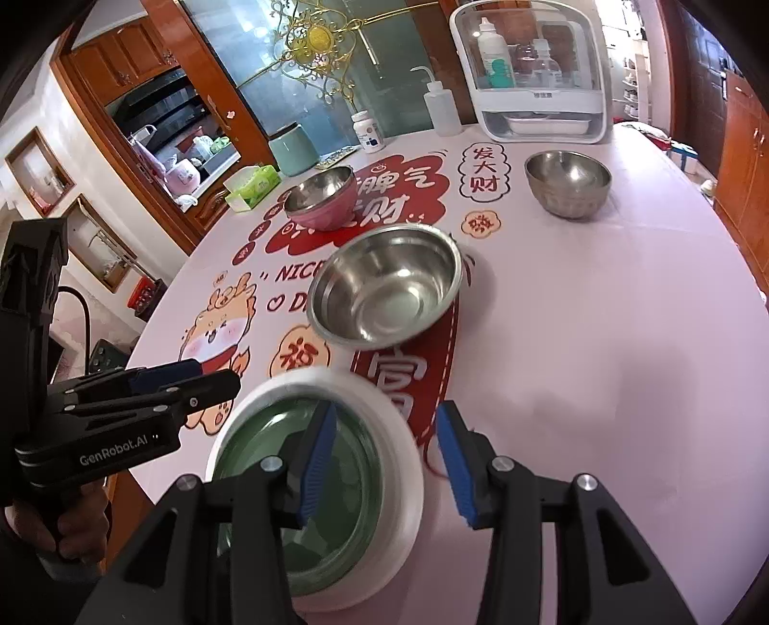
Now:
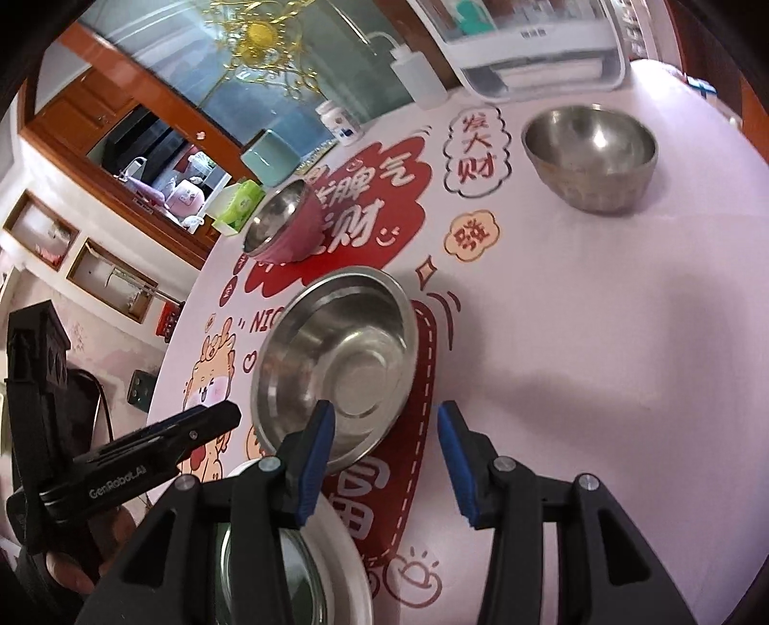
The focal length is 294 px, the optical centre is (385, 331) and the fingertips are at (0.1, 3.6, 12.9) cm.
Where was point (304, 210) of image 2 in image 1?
[348, 189]
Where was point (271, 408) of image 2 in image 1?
[323, 306]
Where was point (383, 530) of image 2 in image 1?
[422, 413]
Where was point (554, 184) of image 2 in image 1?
[542, 196]
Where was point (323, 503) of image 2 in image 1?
[371, 389]
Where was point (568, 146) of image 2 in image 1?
[553, 176]
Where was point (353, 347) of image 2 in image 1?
[392, 283]
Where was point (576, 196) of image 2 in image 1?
[554, 204]
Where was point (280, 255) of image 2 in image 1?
[322, 219]
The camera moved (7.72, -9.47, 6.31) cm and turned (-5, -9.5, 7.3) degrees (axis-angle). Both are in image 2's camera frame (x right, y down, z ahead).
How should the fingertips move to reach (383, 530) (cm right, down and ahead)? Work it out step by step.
In image 1: (422, 413)
Lens distortion: too large to triangulate
Depth ≈ 16.6 cm
Right of the camera ≈ -0.2 cm
Down from the camera ≈ 13.5 cm
From the fingertips = (right, down, depth) - fingertips = (-0.2, 13.5, 16.6) - (0.1, 3.6, 12.9) = (-0.3, 9.9, 3.7) cm
Is that point where the fingertips would close? no
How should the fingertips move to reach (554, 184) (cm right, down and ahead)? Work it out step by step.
In image 1: (542, 196)
Lens distortion: too large to triangulate
Depth ≈ 16.7 cm
Right of the camera ≈ 12.2 cm
Down from the camera ≈ -10.5 cm
From the fingertips = (right, down, depth) - fingertips = (12.2, -10.5, 16.7) - (0.1, 3.6, 12.9) = (12.1, -14.1, 3.8) cm
Is that point where the fingertips would close? no
